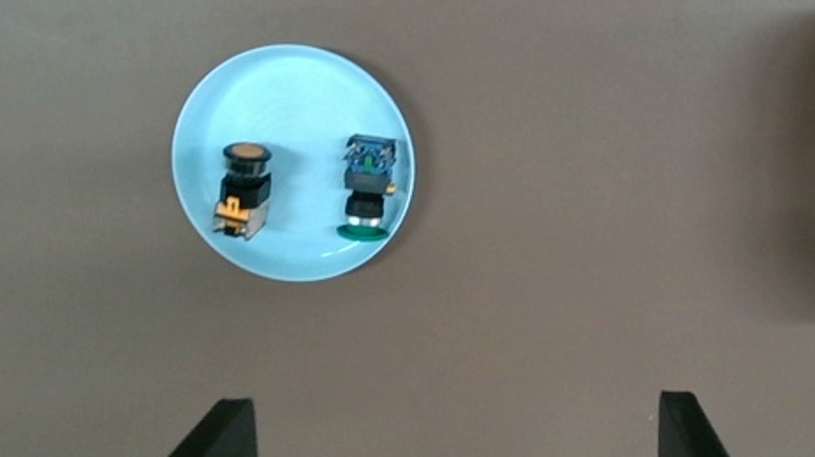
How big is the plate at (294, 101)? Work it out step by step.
Actual size ≈ 18.4 cm
Edge pixels: (173, 163), (412, 163)
Size in the image = 412 - 173 = 239 px
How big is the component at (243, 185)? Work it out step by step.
Actual size ≈ 7.2 cm
Edge pixels: (236, 236), (251, 142)
Size in the image = sqrt((251 - 236)^2 + (236 - 142)^2) = 95 px
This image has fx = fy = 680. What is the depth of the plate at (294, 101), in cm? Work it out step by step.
Distance = focal length * actual size / size in the image = 680 * 18.4 / 239 = 52.4 cm
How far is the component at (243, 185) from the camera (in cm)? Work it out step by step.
Distance = focal length * actual size / size in the image = 680 * 7.2 / 95 = 51.5 cm
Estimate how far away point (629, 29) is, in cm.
52.1
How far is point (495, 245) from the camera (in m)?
0.551
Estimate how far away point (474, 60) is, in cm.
52.5
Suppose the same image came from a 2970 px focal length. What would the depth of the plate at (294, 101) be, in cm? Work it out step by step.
Distance = focal length * actual size / size in the image = 2970 * 18.4 / 239 = 228.7 cm
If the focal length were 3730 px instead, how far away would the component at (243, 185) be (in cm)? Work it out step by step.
Distance = focal length * actual size / size in the image = 3730 * 7.2 / 95 = 282.7 cm
